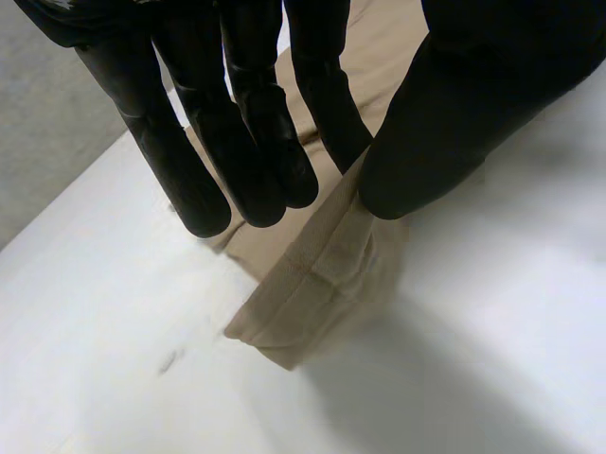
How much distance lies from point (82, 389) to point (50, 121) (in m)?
0.530

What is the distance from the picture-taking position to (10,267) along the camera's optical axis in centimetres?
63.2

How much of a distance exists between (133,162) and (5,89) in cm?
23.9

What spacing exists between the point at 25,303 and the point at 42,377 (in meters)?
0.184

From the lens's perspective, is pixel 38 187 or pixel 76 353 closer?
pixel 76 353

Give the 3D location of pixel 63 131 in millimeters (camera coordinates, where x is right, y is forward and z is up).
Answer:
(-446, 684, 183)

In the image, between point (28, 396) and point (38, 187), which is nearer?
point (28, 396)

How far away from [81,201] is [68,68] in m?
0.238

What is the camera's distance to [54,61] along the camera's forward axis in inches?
24.94

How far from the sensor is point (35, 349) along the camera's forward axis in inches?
17.10

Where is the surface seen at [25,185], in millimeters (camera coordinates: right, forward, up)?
(-518, 685, 82)

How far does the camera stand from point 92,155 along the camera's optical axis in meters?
0.727

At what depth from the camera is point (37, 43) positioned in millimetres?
613

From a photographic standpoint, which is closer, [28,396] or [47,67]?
[28,396]

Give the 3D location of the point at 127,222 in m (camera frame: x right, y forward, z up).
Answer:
(-0.244, 0.511, 0.010)

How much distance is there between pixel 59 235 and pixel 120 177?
0.137 metres

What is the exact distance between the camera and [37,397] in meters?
0.377

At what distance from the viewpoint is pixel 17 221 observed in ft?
2.300

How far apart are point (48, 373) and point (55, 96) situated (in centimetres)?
50.0

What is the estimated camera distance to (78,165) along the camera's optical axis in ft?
2.356

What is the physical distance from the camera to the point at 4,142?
0.641 metres
